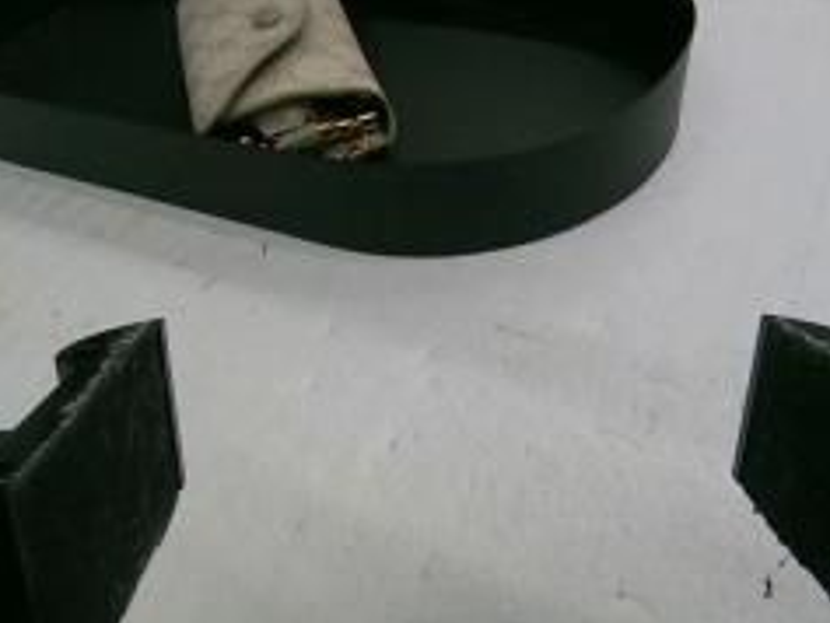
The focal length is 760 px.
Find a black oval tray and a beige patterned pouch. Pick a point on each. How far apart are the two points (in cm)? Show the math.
Black oval tray: at (530, 75), depth ≈ 26.9 cm
Beige patterned pouch: at (281, 85), depth ≈ 23.0 cm
Offset in the image plane ≈ 8.5 cm
Depth offset = 26.9 − 23.0 = 3.9 cm
Distance = √(offset in the image plane² + depth offset²) = √(8.5² + 3.9²) = 9.4 cm
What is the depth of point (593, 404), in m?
0.173
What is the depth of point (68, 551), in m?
0.075
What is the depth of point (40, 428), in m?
0.076
